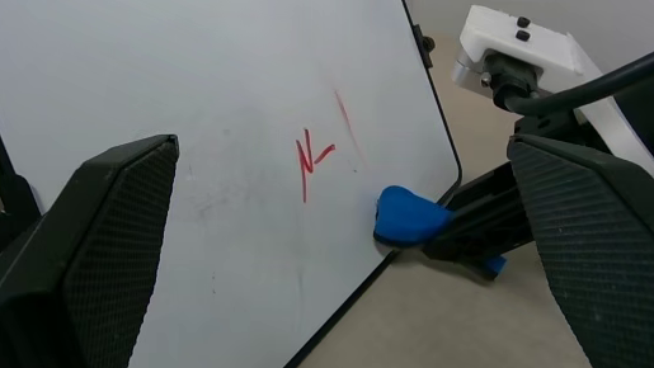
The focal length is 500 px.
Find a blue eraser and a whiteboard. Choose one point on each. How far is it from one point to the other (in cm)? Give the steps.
Blue eraser: at (410, 220), depth ≈ 26.4 cm
Whiteboard: at (249, 36), depth ≈ 24.3 cm
Gap in the image plane ≈ 12.6 cm
Depth gap = 26.4 - 24.3 = 2.1 cm
Total distance = √(gap in the image plane² + depth gap²) = √(12.6² + 2.1²) = 12.8 cm
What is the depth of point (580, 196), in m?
0.08
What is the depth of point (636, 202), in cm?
6.8
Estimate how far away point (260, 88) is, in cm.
24.0
